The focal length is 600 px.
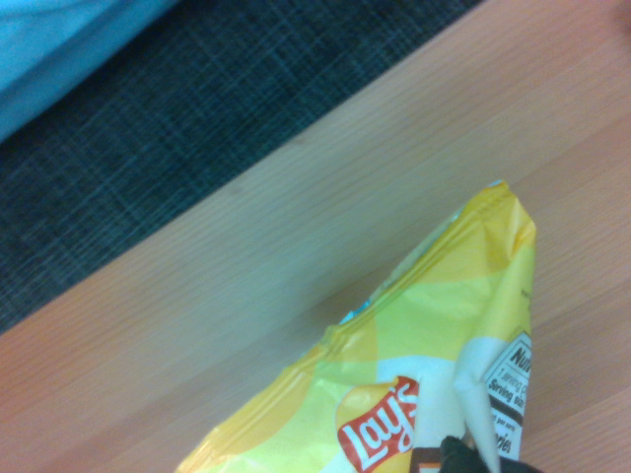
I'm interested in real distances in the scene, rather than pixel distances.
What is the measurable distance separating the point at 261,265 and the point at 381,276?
0.053m

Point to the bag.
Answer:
(414, 385)

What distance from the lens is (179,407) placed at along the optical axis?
27.9 centimetres

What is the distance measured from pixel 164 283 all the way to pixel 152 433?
0.071 meters

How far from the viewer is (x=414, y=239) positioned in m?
0.257

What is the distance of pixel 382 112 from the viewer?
251mm

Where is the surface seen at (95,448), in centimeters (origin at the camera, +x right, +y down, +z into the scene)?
(-10.6, 10.4, 28.8)

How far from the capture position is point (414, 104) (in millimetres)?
248

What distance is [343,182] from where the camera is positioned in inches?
10.16

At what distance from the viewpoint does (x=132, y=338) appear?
11.03 inches

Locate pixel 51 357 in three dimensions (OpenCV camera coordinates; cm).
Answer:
(-12.6, 6.0, 28.7)

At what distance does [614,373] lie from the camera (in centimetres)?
24.9

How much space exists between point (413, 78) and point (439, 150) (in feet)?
0.103

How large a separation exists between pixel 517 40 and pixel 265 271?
14.2 cm

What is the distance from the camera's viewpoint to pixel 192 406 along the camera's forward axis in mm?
278
